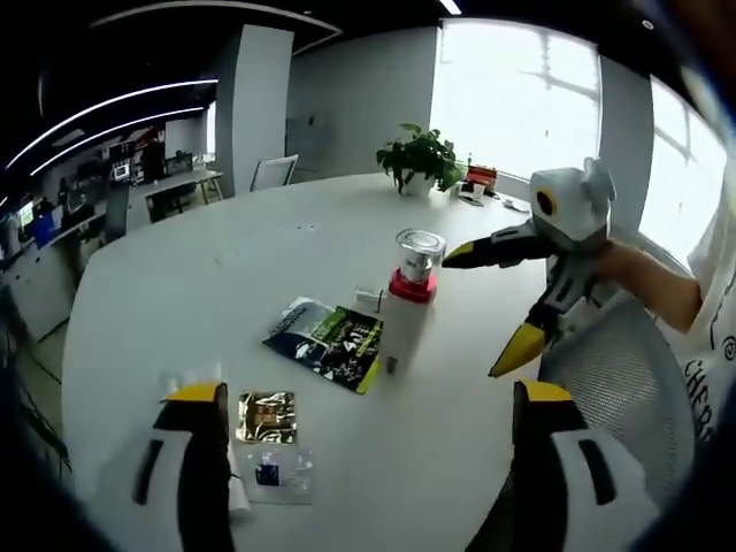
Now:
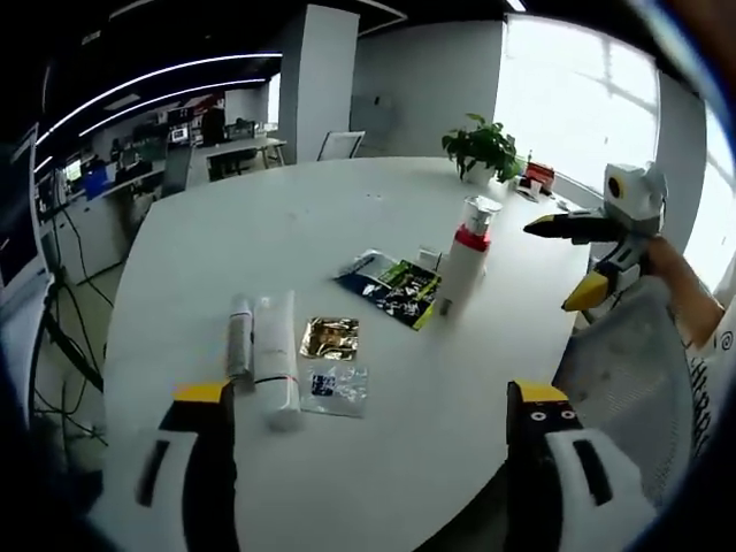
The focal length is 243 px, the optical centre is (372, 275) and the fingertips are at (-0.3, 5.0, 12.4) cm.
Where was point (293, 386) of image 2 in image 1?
[236, 483]
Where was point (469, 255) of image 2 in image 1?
[411, 307]
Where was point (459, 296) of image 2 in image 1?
[403, 353]
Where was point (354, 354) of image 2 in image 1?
[295, 435]
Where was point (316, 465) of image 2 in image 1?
out of view
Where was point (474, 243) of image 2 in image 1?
[414, 294]
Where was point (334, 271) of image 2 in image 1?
[263, 332]
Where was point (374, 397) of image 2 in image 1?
[323, 479]
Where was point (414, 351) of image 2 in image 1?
[361, 419]
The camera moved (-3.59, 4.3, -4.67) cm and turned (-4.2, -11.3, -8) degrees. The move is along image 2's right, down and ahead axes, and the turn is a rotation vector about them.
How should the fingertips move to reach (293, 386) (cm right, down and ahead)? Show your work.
Match in image 1: (236, 483)
Lens distortion: too large to triangulate
Estimated depth: about 20.0 cm
Right of the camera: about -7.3 cm
Down from the camera: about 10.3 cm
Offset = (right, down, depth) - fingertips = (-7.3, 10.3, 20.0) - (-0.3, 5.0, 12.4) = (-7.0, 5.3, 7.6) cm
Between the fingers? no
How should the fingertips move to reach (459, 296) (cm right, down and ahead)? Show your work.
Match in image 1: (403, 353)
Lens distortion: small
Without the rotation = (403, 353) rotated by (4.2, 11.3, 8) degrees = (442, 344)
Disparity in y = 344 - 296 = 48 px
Pixels from centre = 344 - 275 = 69 px
Depth = (focal length * move down - pixels from centre * move ahead) / disparity = (243 * 4.3 - 69 * (-4.67)) / 48 = (1044.9 - (-322.23)) / 48 = 1367.13 / 48 = 28.5 cm
Right of the camera: about 10.7 cm
Down from the camera: about 2.5 cm
Offset = (right, down, depth) - fingertips = (10.7, 2.5, 28.5) - (-0.3, 5.0, 12.4) = (11.0, -2.5, 16.1) cm
Between the fingers? no
